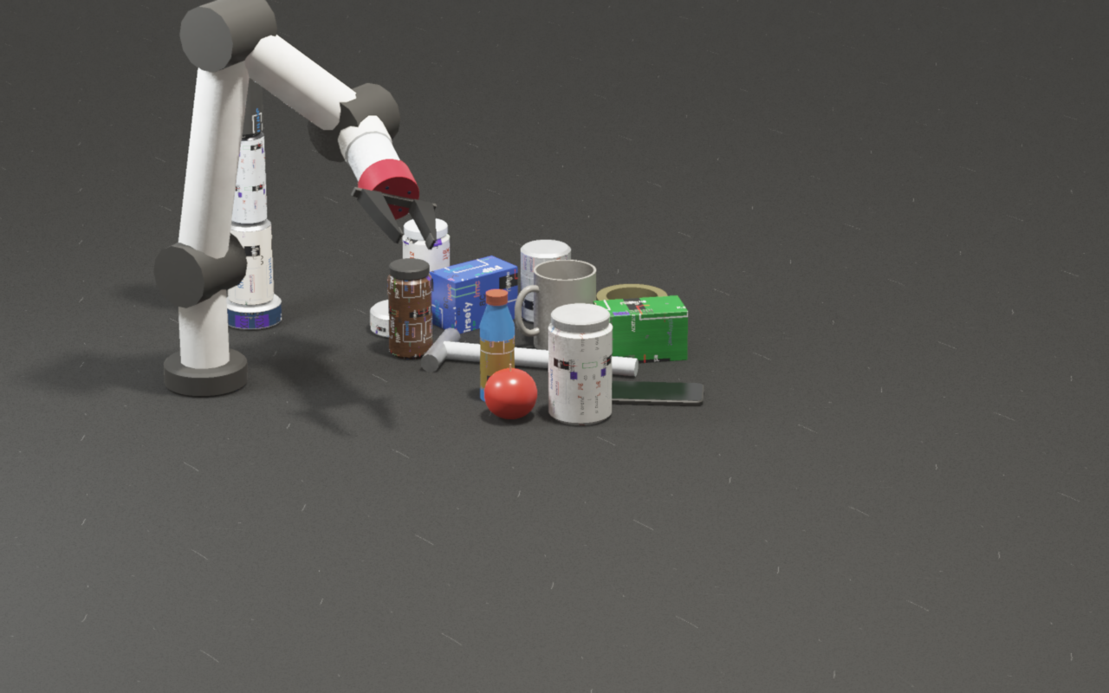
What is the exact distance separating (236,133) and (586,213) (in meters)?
1.00

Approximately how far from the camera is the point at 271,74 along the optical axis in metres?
3.84

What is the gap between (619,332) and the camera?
4.08 metres

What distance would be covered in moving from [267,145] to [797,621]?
2050 mm

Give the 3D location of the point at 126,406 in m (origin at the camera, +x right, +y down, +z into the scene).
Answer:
(-0.586, 0.083, 3.955)

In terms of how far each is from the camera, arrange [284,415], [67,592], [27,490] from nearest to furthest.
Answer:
[67,592]
[27,490]
[284,415]

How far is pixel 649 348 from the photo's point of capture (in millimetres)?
4101

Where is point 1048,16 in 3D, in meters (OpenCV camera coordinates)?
(1.020, -0.680, 5.953)

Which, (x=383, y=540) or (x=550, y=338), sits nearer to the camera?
(x=383, y=540)

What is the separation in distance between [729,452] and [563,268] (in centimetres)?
50.7

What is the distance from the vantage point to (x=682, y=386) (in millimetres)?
4000

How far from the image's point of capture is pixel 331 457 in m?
3.79

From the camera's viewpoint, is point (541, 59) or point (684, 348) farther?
point (541, 59)

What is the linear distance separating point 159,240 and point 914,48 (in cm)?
178.6

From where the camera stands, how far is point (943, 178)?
4923 millimetres

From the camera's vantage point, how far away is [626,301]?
4127 mm

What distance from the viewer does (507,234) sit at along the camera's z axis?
464.5 cm
